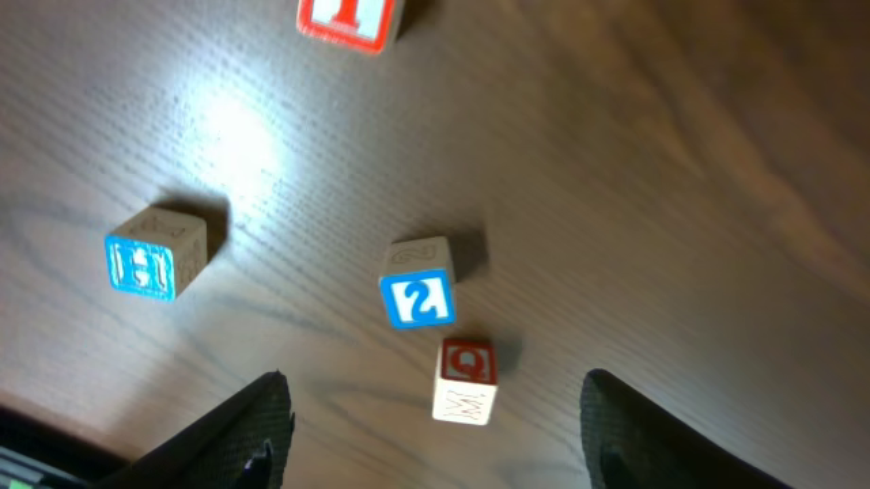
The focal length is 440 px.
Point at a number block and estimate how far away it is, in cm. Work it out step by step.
Position in the image: (466, 371)
Opposite edges: (461, 423), (470, 343)
Span in pixels = sqrt((470 - 461)^2 + (423 - 343)^2) = 81 px
Physical span ≈ 4.2 cm
Distance = focal length * physical span / span in pixels = 440 * 4.2 / 81 = 22.8 cm
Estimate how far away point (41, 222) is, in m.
0.22
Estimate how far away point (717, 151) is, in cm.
18.7
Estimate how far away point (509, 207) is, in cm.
20.5
